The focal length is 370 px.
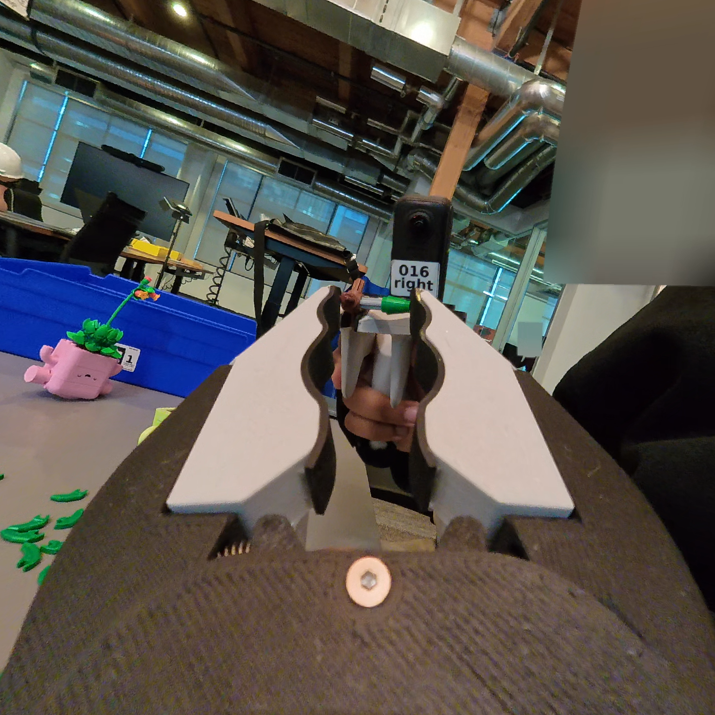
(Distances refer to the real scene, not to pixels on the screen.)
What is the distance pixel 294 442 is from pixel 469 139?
340.4 centimetres

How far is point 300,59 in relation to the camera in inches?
142.22

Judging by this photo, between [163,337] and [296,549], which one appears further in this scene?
[163,337]

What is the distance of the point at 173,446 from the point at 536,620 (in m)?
0.07

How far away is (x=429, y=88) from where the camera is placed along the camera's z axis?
2.71 meters

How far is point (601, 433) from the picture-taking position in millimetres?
274

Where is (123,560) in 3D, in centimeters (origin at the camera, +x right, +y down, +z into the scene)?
(-3.5, 3.0, 6.0)

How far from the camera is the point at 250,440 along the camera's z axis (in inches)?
3.03

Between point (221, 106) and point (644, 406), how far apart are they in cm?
604.5

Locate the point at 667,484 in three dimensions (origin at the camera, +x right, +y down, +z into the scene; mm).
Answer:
(165, 67, 196)

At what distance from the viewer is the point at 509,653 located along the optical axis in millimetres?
46

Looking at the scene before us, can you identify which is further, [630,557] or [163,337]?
[163,337]

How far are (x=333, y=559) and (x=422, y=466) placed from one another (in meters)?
0.03

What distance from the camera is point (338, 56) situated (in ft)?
11.96

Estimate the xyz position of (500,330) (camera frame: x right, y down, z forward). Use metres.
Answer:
(1.628, -0.320, 4.126)

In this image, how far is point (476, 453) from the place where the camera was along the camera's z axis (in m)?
0.07

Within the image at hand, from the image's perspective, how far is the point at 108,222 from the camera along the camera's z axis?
6.551 feet

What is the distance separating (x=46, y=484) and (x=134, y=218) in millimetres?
2359

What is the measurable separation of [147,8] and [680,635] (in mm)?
6050

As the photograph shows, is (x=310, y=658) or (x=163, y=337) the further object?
(x=163, y=337)

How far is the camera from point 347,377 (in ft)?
0.68
